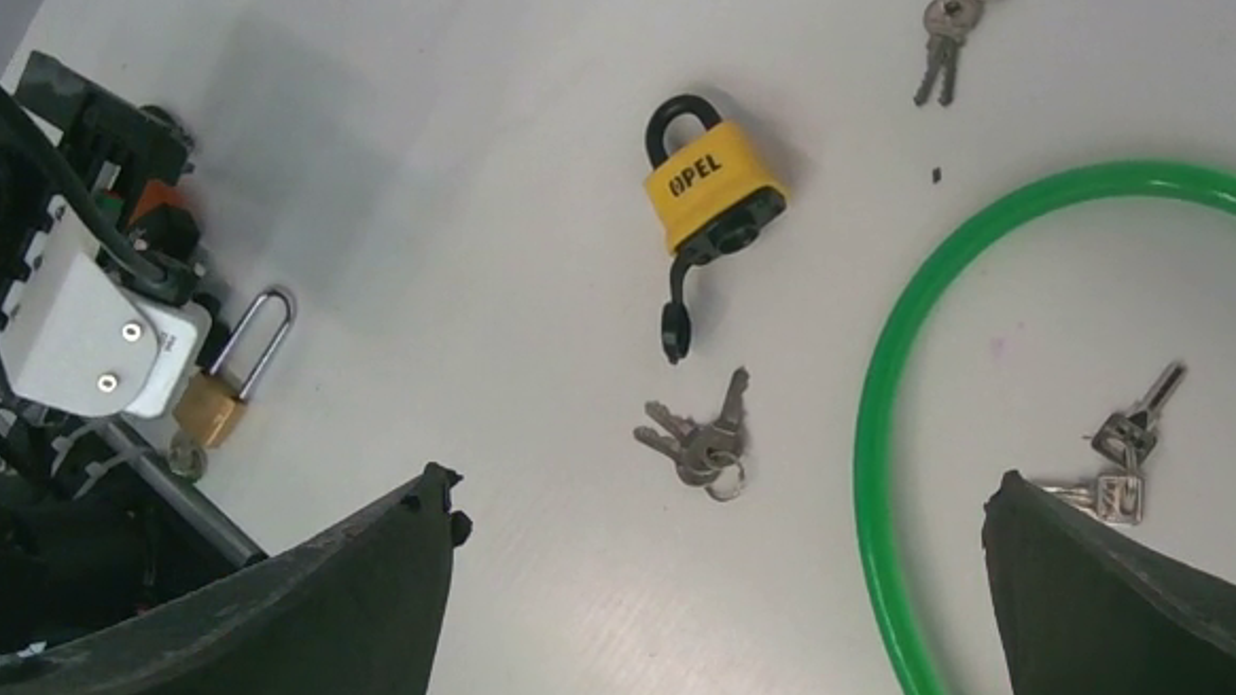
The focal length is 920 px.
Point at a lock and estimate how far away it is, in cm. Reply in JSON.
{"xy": [215, 401], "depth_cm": 42.6}
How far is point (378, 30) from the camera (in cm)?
43.0
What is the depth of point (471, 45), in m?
0.41
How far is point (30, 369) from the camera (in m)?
0.31
